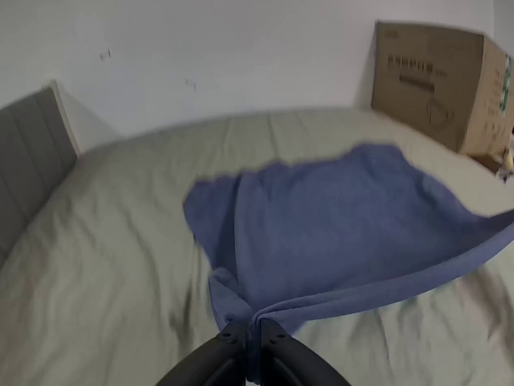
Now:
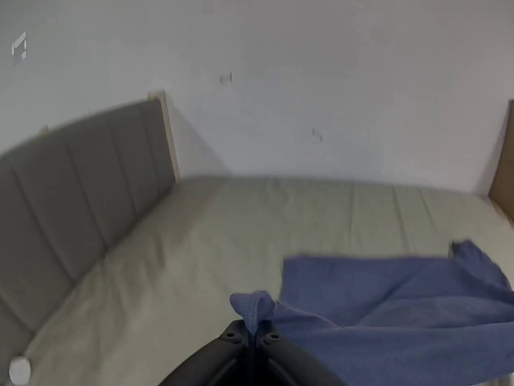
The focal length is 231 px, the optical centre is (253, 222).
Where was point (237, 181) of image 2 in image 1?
[129, 141]
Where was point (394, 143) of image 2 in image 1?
[263, 77]
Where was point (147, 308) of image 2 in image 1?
[63, 242]
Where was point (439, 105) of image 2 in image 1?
[300, 36]
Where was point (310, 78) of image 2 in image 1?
[177, 38]
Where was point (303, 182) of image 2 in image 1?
[186, 127]
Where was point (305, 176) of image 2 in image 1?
[189, 122]
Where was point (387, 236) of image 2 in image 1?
[257, 143]
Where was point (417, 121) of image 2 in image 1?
[281, 54]
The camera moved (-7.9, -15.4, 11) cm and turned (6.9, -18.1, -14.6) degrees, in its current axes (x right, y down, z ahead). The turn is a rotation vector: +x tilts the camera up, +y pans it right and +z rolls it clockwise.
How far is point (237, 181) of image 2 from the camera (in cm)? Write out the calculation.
In image 1: (129, 141)
Lens distortion: too large to triangulate
Estimated depth ≈ 86.7 cm
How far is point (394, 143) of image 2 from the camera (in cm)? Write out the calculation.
In image 1: (263, 77)
Lens distortion: too large to triangulate
Estimated depth ≈ 74.3 cm
